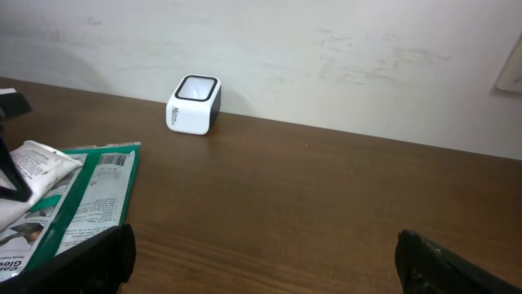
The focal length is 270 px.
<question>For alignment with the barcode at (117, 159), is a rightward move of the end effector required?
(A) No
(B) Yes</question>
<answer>A</answer>
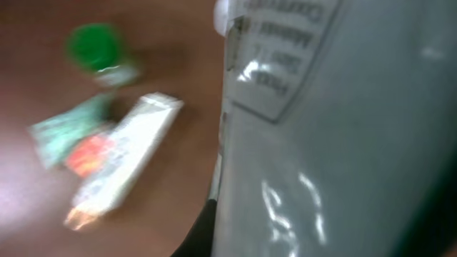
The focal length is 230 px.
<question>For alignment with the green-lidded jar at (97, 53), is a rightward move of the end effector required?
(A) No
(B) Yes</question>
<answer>A</answer>
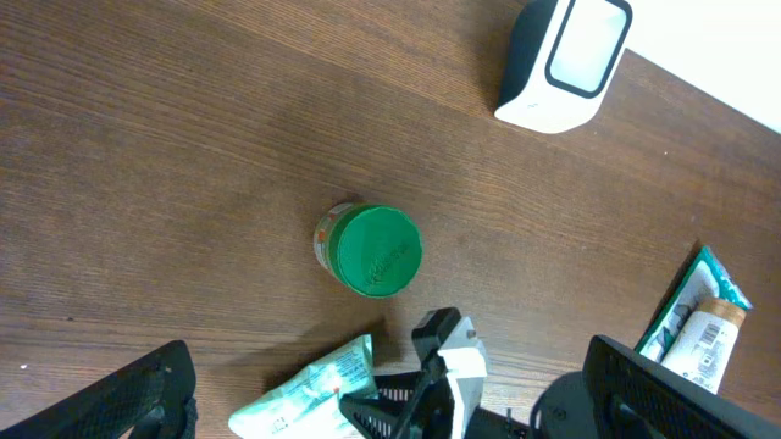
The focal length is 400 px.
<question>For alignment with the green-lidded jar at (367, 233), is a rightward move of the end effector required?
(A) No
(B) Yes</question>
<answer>A</answer>
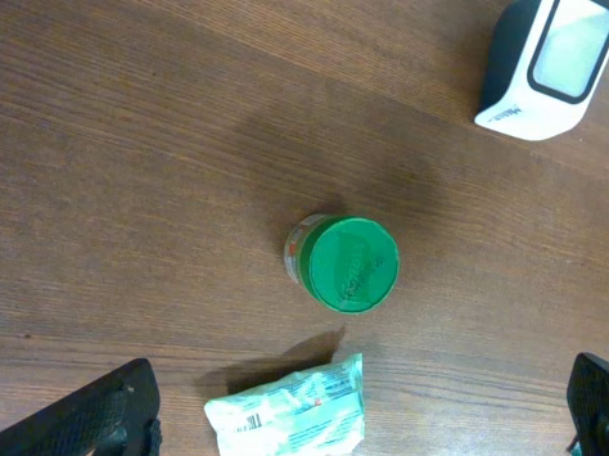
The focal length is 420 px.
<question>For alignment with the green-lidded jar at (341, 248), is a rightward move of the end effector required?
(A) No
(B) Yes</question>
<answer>A</answer>
